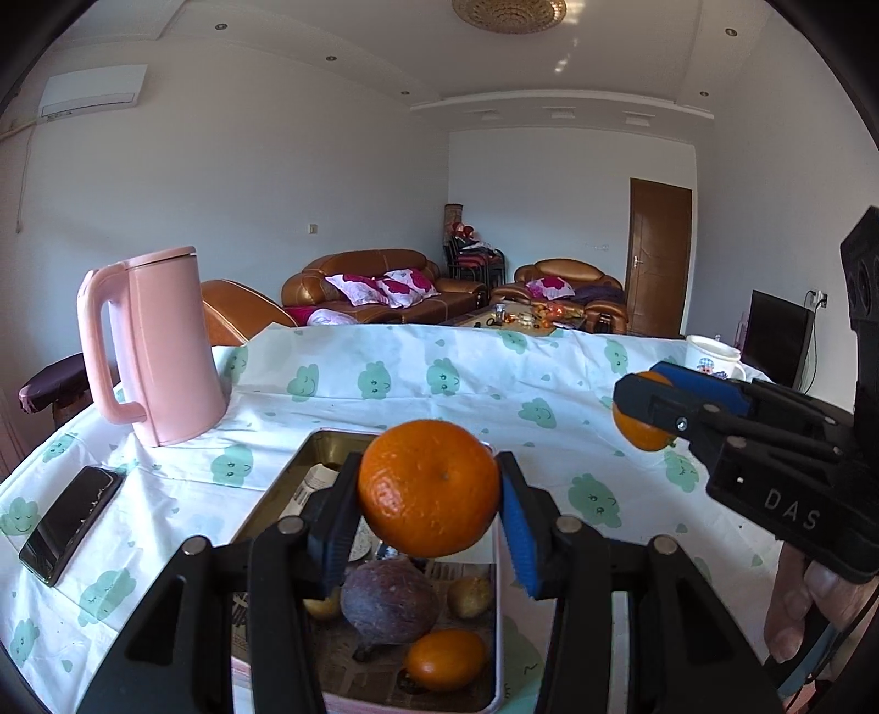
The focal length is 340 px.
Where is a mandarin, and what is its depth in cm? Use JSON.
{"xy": [428, 484], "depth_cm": 9.3}
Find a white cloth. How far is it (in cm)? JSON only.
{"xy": [532, 397], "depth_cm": 42.7}
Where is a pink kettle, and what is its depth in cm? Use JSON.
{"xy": [175, 397], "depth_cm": 29.8}
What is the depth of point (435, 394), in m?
0.434
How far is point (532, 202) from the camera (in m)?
3.967
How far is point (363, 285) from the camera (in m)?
2.530
